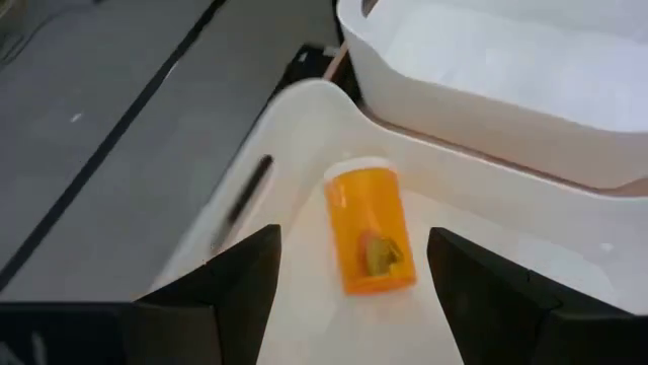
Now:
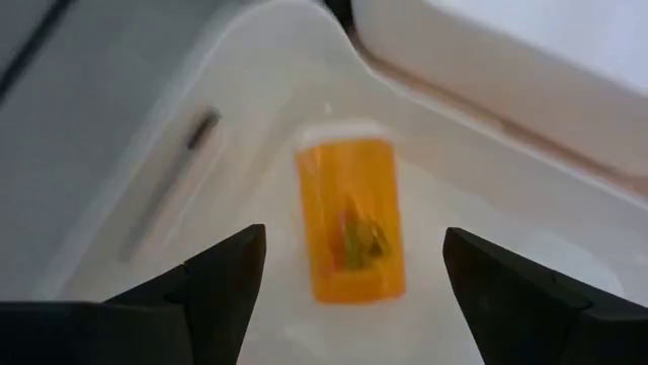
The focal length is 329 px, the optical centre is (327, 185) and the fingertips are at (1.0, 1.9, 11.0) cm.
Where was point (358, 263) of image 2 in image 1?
[379, 269]
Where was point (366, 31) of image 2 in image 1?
[372, 103]
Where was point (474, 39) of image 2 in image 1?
[447, 98]
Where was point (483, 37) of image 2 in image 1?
[453, 96]
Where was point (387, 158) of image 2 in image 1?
[392, 182]
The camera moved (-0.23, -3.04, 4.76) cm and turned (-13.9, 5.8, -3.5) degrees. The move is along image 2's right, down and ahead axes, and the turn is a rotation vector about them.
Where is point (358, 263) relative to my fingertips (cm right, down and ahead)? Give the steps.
In image 1: (379, 269)
Lens distortion: small
Without the rotation = (379, 269) rotated by (13.9, -5.8, 3.5) degrees = (341, 189)
Shift in y = 189 - 263 = -74 px
Pixels from centre = 189 - 185 = 4 px
Depth = (focal length * move down - pixels from centre * move ahead) / shift = (329 * (-3.04) - 4 * 4.76) / (-74) = (-1000.16 - 19.04) / (-74) = -1019.2 / (-74) = 13.8 cm
Right of the camera = (x - centre x) * depth / focal length = (358 - 327) * 13.8 / 329 = 1.3 cm
Down from the camera = (y - centre y) * depth / focal length = (263 - 185) * 13.8 / 329 = 3.3 cm
From the fingertips = (right, down, depth) - fingertips = (1.3, 3.3, 13.8) - (1.0, 1.9, 11.0) = (0.3, 1.4, 2.8) cm
Would the fingertips close on that exact spot? no
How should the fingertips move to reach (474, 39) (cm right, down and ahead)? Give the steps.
In image 1: (447, 98)
Lens distortion: small
Without the rotation = (447, 98) rotated by (13.9, -5.8, 3.5) degrees = (428, 17)
Shift in x = 428 - 474 = -46 px
Pixels from centre = 428 - 327 = 101 px
Depth = (focal length * move right - pixels from centre * move ahead) / shift = (329 * (-0.23) - 101 * 4.76) / (-46) = (-75.67 - 480.76) / (-46) = -556.43 / (-46) = 12.1 cm
Right of the camera = (x - centre x) * depth / focal length = (474 - 327) * 12.1 / 329 = 5.4 cm
Down from the camera = (y - centre y) * depth / focal length = (39 - 185) * 12.1 / 329 = -5.4 cm
From the fingertips = (right, down, depth) - fingertips = (5.4, -5.4, 12.1) - (1.0, 1.9, 11.0) = (4.4, -7.3, 1.1) cm
Would the fingertips close on that exact spot? no
